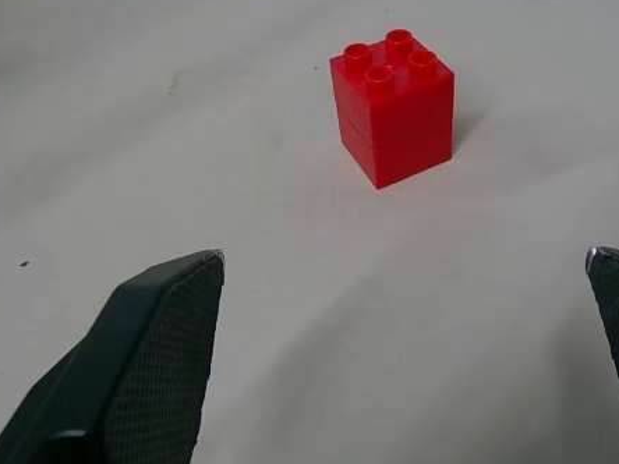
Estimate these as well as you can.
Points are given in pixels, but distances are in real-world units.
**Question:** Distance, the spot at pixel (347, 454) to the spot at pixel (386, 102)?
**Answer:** The distance is about 9.8 centimeters.

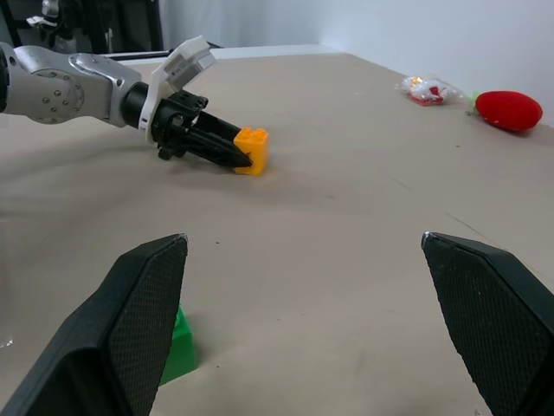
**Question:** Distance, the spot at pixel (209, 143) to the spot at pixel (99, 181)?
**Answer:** The distance is about 11.1 centimeters.

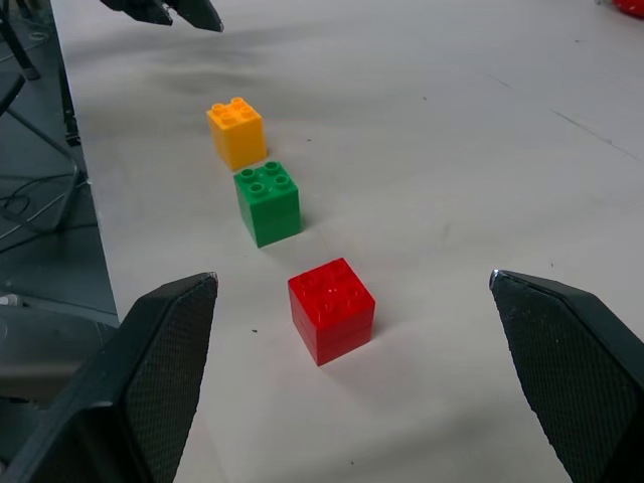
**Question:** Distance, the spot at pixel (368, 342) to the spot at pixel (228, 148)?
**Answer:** The distance is about 16.9 centimeters.

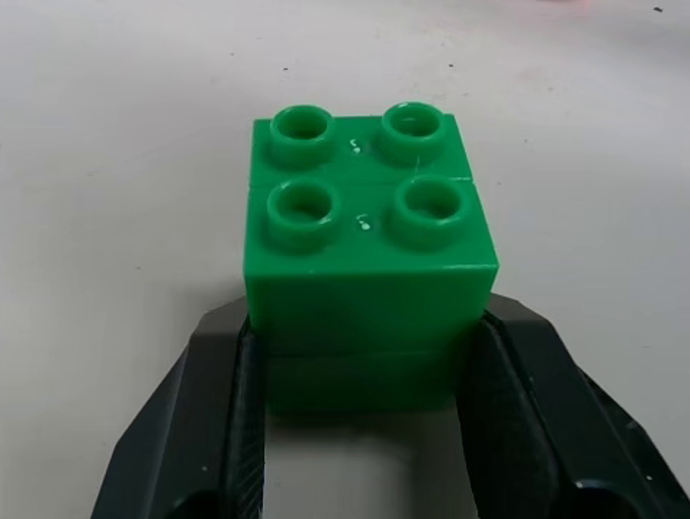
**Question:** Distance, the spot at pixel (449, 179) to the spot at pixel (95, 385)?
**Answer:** The distance is about 7.2 centimeters.

